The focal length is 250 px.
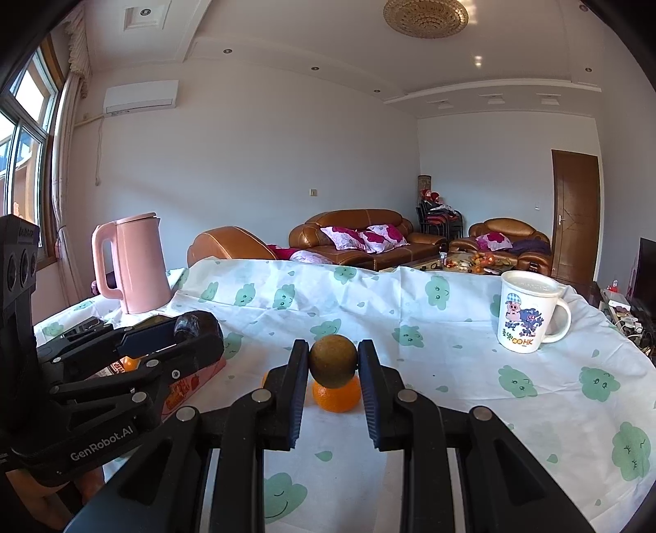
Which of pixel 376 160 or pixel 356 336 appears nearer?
pixel 356 336

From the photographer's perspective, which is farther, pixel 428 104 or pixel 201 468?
pixel 428 104

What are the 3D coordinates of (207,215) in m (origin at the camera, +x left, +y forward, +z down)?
(1.272, 2.295, -0.693)

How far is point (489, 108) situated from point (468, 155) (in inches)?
40.41

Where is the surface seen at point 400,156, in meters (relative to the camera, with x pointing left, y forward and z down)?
(-1.219, 3.935, -2.229)

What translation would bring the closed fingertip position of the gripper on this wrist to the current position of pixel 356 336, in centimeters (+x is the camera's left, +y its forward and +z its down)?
(-3.5, 21.7, 3.9)

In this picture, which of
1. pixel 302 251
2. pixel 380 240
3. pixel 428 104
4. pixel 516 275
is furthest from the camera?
pixel 428 104

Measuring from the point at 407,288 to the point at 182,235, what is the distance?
7.982 feet

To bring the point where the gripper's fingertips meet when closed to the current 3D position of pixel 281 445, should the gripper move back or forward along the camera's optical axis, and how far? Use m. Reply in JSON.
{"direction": "back", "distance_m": 0.064}

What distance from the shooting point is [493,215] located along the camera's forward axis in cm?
346.3

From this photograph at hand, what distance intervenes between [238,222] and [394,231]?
6.499 ft

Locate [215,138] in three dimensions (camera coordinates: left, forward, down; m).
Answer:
(1.222, 2.126, -1.511)

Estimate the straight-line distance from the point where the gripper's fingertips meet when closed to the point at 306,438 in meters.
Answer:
0.115

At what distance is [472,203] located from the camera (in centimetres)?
372.6

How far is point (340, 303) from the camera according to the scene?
0.452 meters

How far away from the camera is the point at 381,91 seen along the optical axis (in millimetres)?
3094

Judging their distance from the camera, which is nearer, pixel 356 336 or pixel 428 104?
pixel 356 336

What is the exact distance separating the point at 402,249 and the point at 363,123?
2.095 m

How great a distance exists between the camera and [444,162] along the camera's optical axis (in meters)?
3.940

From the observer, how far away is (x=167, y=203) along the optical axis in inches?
78.90

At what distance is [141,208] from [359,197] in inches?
112.18

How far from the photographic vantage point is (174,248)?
2.146 metres

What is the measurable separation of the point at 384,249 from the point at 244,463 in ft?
9.534

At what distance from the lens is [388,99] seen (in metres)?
3.363

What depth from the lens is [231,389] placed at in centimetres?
24.7

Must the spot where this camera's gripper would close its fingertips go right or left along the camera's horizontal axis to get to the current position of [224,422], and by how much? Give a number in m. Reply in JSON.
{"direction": "left", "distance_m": 0.035}

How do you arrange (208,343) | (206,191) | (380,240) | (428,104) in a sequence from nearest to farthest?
(208,343) → (206,191) → (380,240) → (428,104)
